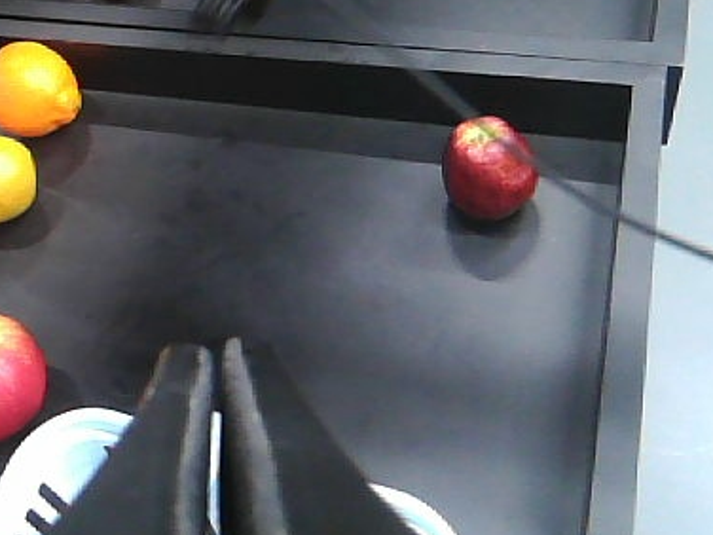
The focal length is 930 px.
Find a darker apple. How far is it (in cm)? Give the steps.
Pixel: (488, 167)
Edges: (476, 116), (502, 219)
Span in pixels = sqrt((502 - 476)**2 + (219 - 116)**2) = 106 px
Actual span ~ 8.4 cm
Distance = focal length * actual span / span in pixels = 930 * 8.4 / 106 = 73.7 cm
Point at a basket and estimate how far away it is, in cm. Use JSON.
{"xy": [57, 486], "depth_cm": 59.5}
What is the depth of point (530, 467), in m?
0.640
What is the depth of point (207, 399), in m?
0.098
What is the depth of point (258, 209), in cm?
83.4
